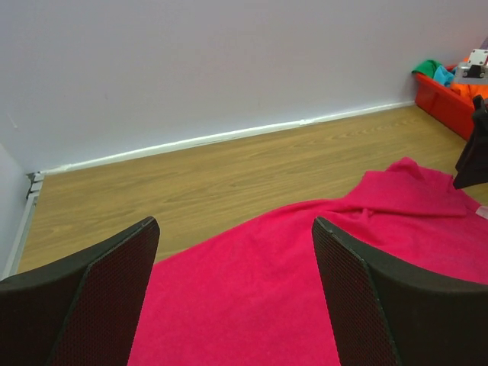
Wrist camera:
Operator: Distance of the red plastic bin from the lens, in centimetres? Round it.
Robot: Roughly 64cm
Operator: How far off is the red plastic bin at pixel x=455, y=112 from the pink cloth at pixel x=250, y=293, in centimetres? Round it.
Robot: Roughly 59cm
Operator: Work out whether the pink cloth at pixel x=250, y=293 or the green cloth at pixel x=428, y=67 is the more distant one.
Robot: The green cloth
